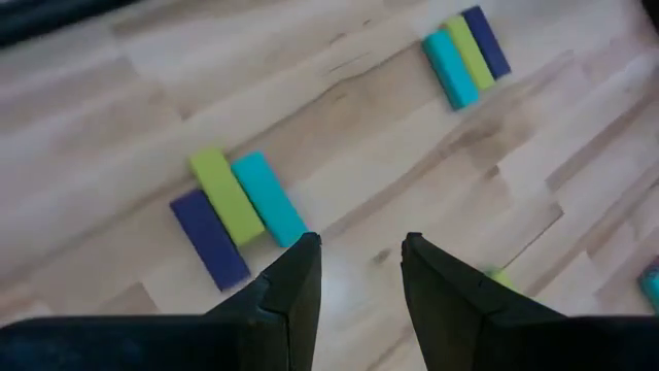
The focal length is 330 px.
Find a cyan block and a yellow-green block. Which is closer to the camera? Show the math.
Cyan block: pixel (443, 53), depth ≈ 31.5 cm
Yellow-green block: pixel (222, 190), depth ≈ 24.6 cm
Compare the depths: 24.6 < 31.5
Closer to the camera: yellow-green block
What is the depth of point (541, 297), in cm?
33.2
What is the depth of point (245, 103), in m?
0.273
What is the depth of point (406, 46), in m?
0.320
